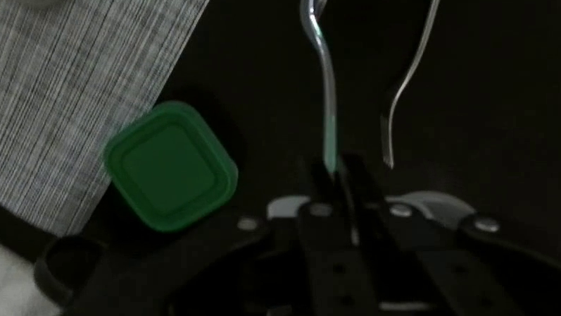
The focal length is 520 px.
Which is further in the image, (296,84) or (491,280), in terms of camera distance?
(296,84)

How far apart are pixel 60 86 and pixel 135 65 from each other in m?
0.069

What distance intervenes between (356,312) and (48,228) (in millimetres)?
418

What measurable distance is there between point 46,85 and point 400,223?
0.370 m

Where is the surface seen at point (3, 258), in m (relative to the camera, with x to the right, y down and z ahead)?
(-0.254, 0.092, 0.457)

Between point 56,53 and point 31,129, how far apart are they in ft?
0.234

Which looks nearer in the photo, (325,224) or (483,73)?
(325,224)

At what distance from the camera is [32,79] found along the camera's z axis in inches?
16.18

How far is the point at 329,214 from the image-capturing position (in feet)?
0.421

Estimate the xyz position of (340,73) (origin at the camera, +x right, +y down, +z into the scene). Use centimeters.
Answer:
(4.4, -6.4, 39.1)

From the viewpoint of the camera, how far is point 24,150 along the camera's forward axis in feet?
1.407

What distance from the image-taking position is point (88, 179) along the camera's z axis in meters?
0.428

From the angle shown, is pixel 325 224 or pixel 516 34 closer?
pixel 325 224

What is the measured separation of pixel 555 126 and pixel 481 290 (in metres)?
0.339

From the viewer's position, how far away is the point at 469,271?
0.334 ft

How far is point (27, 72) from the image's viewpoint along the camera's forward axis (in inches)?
16.12

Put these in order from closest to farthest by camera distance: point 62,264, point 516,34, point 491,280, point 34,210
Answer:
point 491,280 < point 516,34 < point 62,264 < point 34,210

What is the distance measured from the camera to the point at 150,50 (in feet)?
1.299

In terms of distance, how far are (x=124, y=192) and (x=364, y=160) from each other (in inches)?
7.45

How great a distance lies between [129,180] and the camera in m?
0.396

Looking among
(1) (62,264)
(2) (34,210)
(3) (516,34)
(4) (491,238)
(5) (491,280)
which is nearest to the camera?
(5) (491,280)

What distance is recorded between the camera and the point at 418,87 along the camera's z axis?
390mm

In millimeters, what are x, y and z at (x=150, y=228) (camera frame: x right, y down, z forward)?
(-112, 61, 442)
